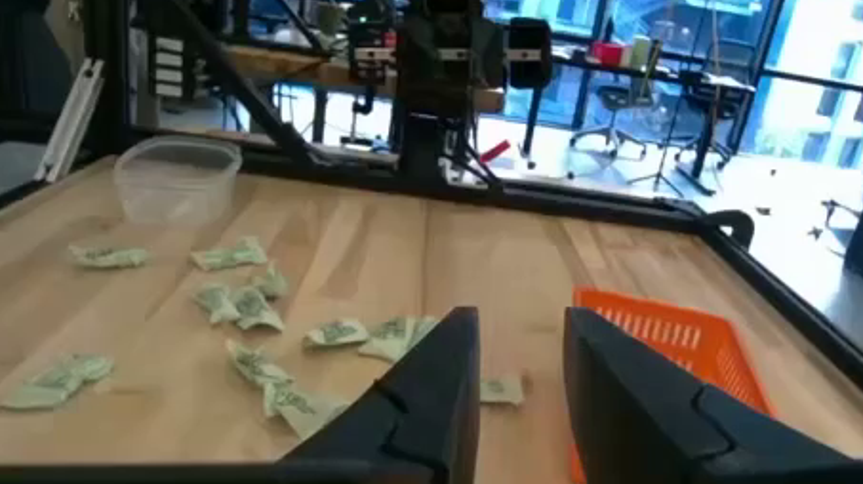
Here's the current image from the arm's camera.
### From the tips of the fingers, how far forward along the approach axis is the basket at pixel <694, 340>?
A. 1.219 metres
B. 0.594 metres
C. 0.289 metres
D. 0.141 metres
C

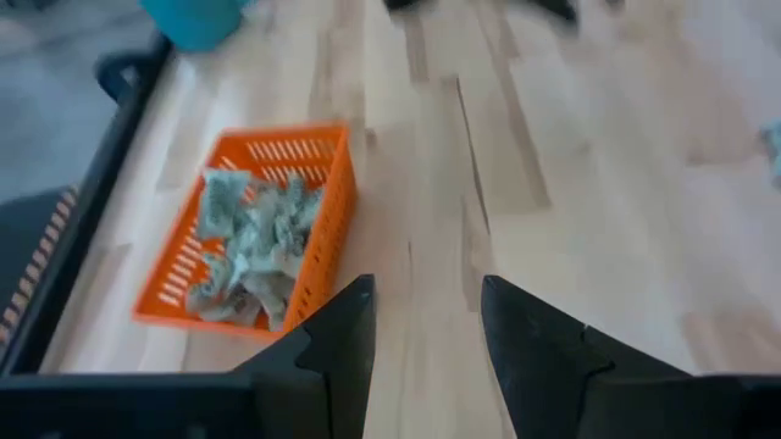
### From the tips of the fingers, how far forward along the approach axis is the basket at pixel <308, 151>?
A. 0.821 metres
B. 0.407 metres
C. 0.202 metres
C

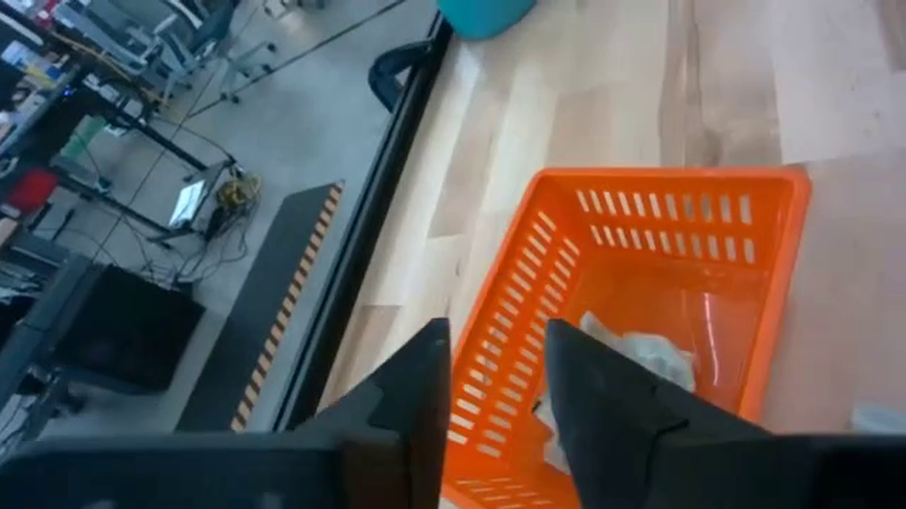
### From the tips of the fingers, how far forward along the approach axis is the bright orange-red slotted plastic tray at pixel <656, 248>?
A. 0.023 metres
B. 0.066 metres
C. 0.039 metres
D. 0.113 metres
D

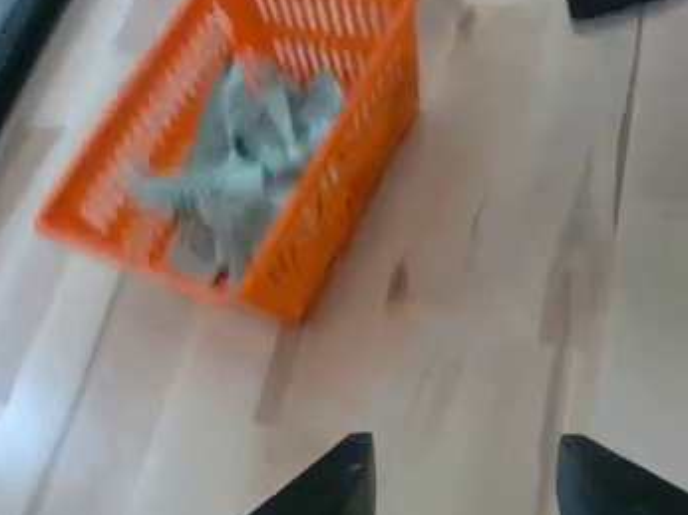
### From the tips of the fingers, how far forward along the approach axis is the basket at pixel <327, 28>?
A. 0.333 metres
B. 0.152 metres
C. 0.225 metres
C

